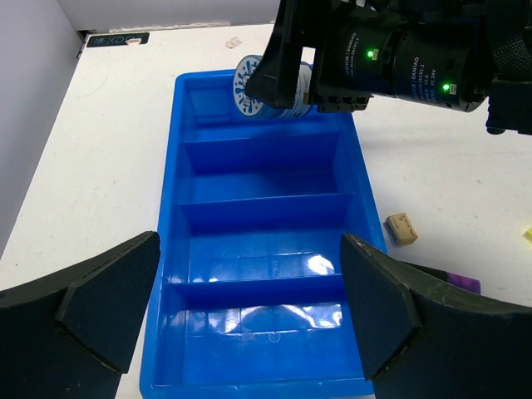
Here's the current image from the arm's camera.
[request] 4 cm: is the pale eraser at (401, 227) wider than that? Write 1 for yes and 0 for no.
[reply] 0
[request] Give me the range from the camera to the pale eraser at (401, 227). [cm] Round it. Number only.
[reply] 36
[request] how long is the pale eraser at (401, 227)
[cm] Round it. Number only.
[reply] 4
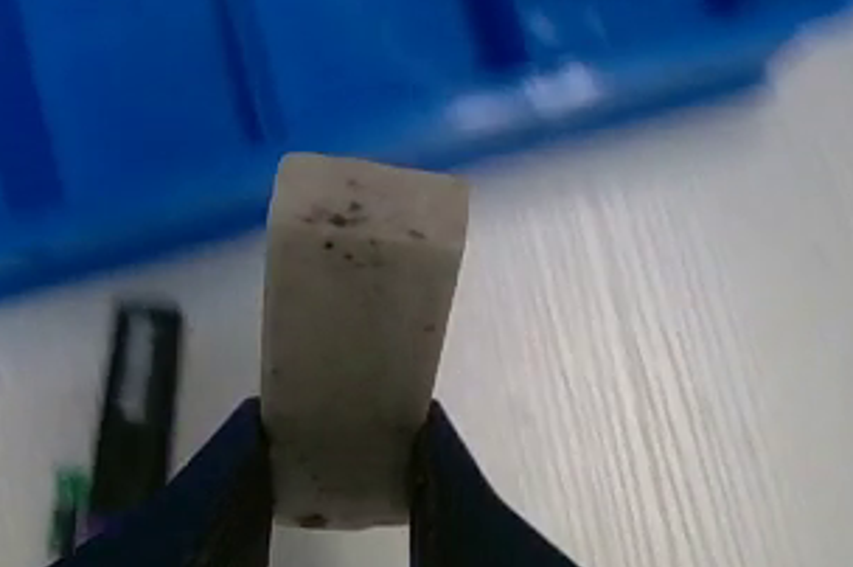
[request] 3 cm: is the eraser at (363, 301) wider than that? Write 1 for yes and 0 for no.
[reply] 0
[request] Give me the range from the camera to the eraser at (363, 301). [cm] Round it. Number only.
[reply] 12
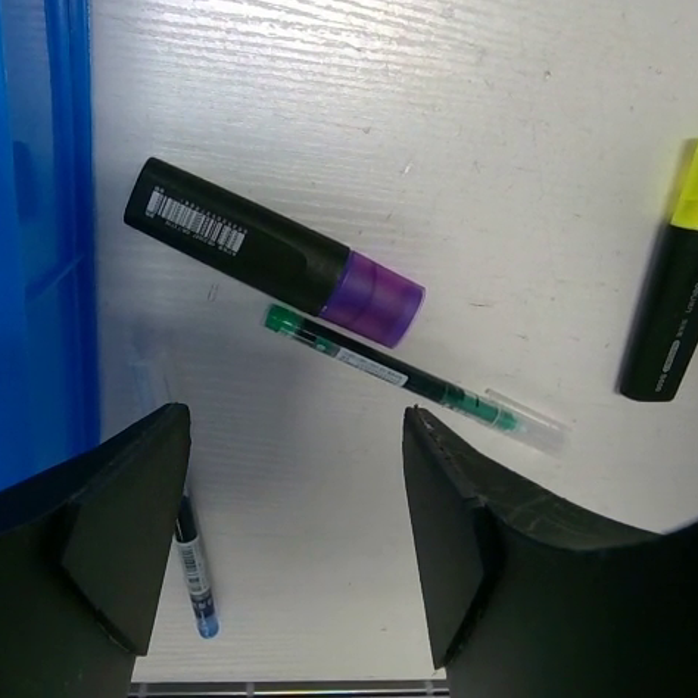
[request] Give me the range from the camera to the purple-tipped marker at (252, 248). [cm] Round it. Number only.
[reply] 19
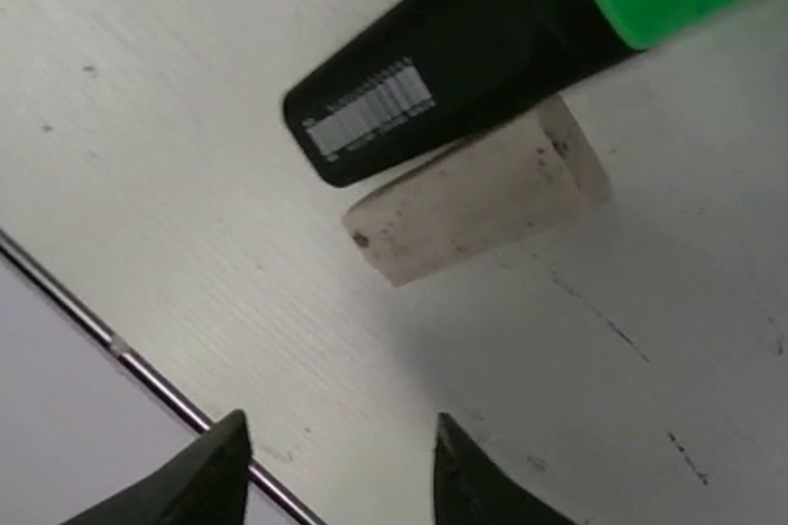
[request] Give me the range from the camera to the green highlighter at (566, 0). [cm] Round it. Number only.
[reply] 11
